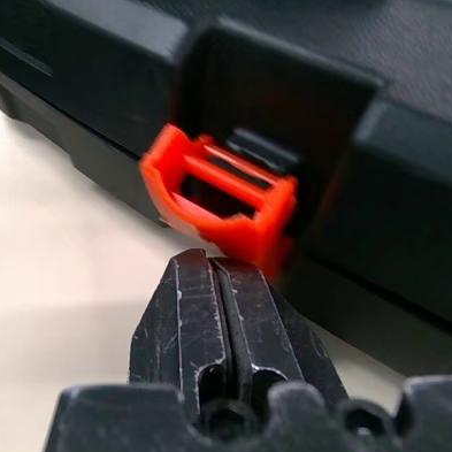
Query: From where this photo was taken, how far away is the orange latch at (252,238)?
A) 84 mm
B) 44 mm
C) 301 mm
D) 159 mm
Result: A
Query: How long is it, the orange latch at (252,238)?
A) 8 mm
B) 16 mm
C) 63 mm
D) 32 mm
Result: D
